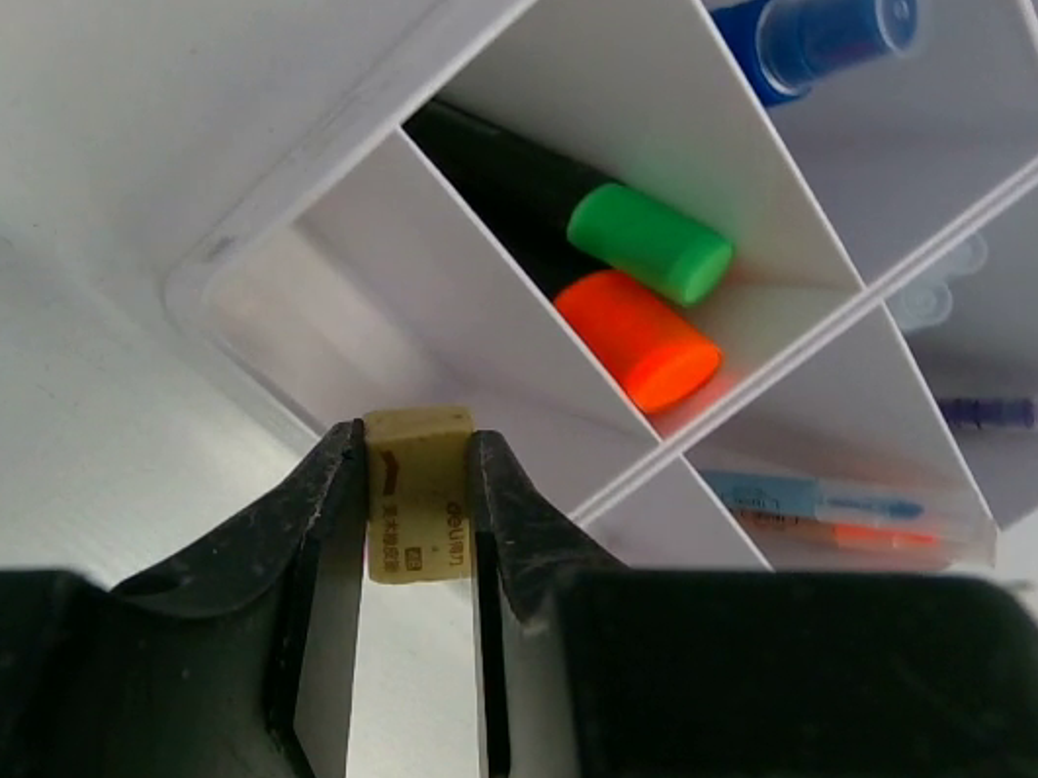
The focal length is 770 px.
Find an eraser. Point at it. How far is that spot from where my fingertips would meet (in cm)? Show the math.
Where the fingertips would meet: pixel (420, 445), depth: about 14.9 cm
Eraser: pixel (417, 444), depth: about 14.0 cm
Forward = object depth - fingertip depth = 14.0 - 14.9 = -0.9 cm
Right of the fingertips: about 0.0 cm
Down from the fingertips: about -0.1 cm
Straight-line distance = sqrt(forward^2 + right^2 + down^2) = sqrt((-0.9)^2 + 0.0^2 + (-0.1)^2) = 0.9 cm
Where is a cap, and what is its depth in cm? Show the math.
Pixel: (622, 225)
Edge pixels: (582, 202), (718, 280)
Size in the image = sqrt((718 - 582)^2 + (280 - 202)^2) = 157 px
Actual size: about 3.6 cm
Distance from the camera = focal length * actual size / size in the image = 770 * 3.6 / 157 = 17.7 cm
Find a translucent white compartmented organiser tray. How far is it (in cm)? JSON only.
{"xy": [360, 294], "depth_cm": 22.7}
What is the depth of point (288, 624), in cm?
7.9
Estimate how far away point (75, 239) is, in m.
0.194
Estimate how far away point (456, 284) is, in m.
0.175
